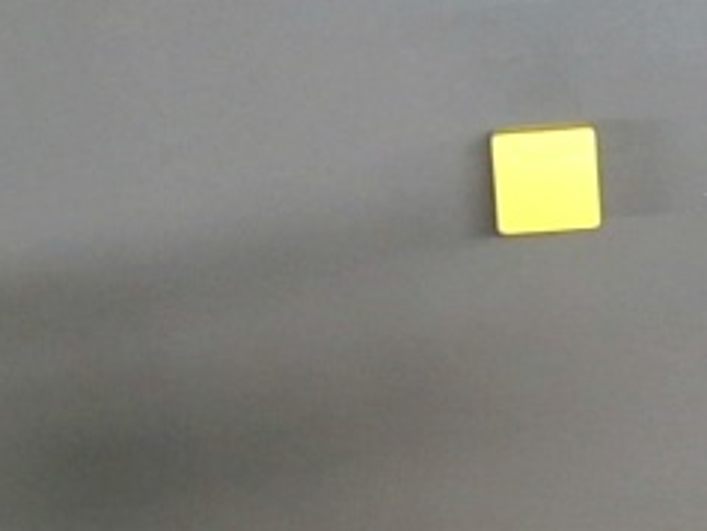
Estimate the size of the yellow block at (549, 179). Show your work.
True size: about 5.4 cm
Opposite edges: (493, 184), (599, 176)
Size in pixels = sqrt((599 - 493)^2 + (184 - 176)^2) = 106 px
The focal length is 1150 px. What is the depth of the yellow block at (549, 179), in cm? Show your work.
Distance = focal length * true size / size in pixels = 1150 * 5.4 / 106 = 58.6 cm
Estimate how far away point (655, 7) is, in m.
0.597
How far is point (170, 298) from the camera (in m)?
0.615
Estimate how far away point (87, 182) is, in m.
0.605
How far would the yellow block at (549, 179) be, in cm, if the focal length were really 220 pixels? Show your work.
Distance = focal length * true size / size in pixels = 220 * 5.4 / 106 = 11.2 cm
